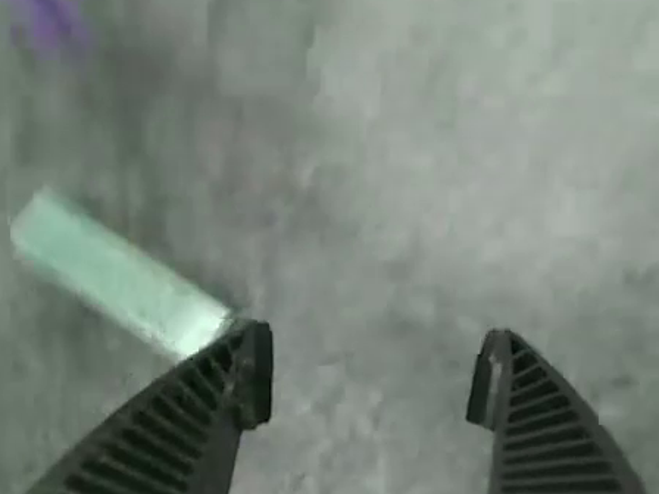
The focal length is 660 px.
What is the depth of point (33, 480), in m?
0.177
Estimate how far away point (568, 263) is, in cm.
17.7
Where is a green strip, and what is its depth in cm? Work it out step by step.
Location: (137, 291)
Opposite edges: (97, 309), (136, 248)
Size in pixels = √((136 - 97)² + (309 - 248)²) = 72 px
True size ≈ 1.9 cm
Distance = focal length · true size / size in pixels = 660 · 1.9 / 72 = 17.4 cm
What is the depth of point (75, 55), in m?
0.198
